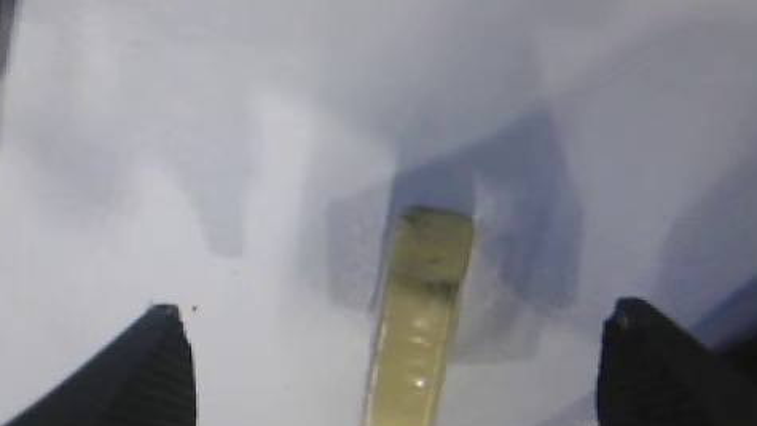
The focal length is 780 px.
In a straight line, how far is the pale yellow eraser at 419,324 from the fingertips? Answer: Approx. 0.3 in.
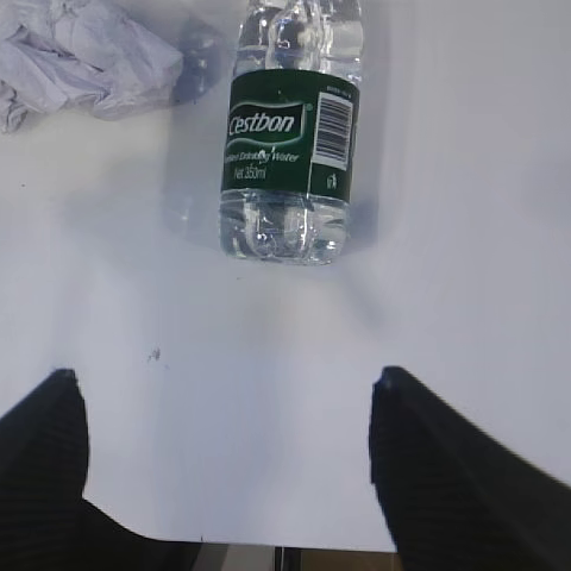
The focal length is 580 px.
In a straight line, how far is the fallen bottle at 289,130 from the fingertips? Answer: Approx. 6.3 in.
